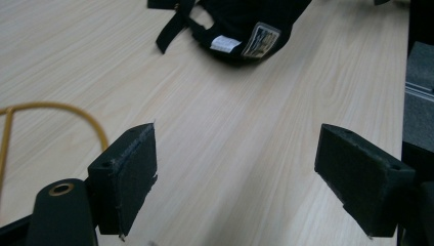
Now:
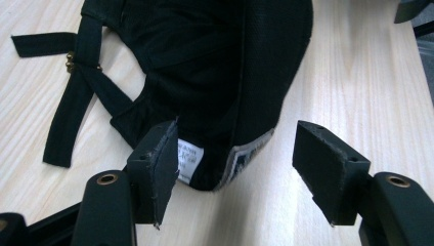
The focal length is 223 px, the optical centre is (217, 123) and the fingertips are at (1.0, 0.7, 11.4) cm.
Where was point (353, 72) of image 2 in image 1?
[351, 45]
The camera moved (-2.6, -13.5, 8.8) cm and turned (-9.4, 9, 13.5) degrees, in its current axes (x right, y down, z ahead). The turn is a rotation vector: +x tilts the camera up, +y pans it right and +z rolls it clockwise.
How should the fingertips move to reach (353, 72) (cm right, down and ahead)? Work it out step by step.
Match in image 1: (351, 45)
Lens distortion: small
With the camera's turn undone = (351, 45) rotated by (9.4, -9, -13.5) degrees = (290, -17)
Disparity in y = -17 - 72 = -89 px
Pixels from centre = -17 - 123 = -140 px
Depth = (focal length · move down - pixels from centre · move ahead) / disparity = (223 · (-13.5) - (-140) · 8.8) / (-89) = (-3010.5 - (-1232)) / (-89) = -1778.5 / (-89) = 20.0 cm
Right of the camera ≈ 12.4 cm
Down from the camera ≈ -4.6 cm
From the fingertips = (right, down, depth) - fingertips = (12.4, -4.6, 20.0) - (1.0, 0.7, 11.4) = (11.4, -5.3, 8.6) cm
Between the fingers? no
